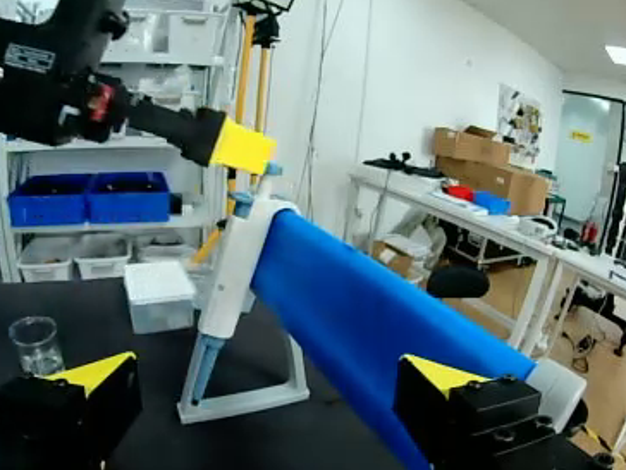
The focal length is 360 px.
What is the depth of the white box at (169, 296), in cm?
56.2
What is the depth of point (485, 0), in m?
2.583
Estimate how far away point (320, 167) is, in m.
2.724
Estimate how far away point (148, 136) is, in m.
1.653
